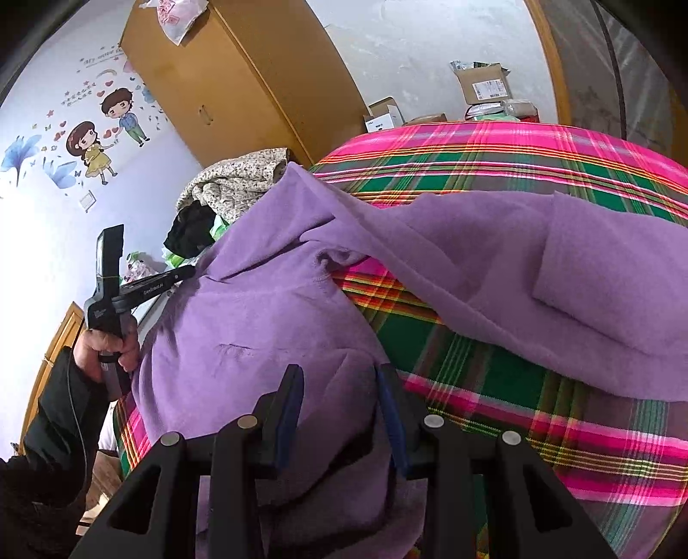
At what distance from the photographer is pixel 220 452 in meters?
0.061

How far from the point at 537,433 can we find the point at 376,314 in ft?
0.435

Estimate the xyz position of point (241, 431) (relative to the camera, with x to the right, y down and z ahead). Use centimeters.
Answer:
(-3.1, 4.1, 7.2)

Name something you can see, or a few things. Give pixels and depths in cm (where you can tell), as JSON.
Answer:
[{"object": "wooden wardrobe", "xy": [241, 81]}, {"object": "sweater", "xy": [266, 327], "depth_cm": 21.8}]

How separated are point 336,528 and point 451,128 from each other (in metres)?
0.531

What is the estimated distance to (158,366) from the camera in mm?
256

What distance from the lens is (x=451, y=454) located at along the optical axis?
0.202 feet

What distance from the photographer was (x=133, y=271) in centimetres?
100.9

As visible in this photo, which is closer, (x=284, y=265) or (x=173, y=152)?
(x=284, y=265)

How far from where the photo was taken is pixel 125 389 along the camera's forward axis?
24.8cm

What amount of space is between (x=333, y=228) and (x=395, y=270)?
0.349 ft

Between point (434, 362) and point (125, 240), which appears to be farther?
point (125, 240)

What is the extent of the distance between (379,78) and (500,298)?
4.446 feet

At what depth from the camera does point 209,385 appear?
206 millimetres

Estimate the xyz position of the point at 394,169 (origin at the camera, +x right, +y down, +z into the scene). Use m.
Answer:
(0.074, -0.181, 0.326)

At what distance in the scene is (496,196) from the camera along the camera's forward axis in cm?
17.3

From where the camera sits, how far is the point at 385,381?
107mm

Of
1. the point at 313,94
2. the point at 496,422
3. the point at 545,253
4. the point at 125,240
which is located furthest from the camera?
the point at 125,240
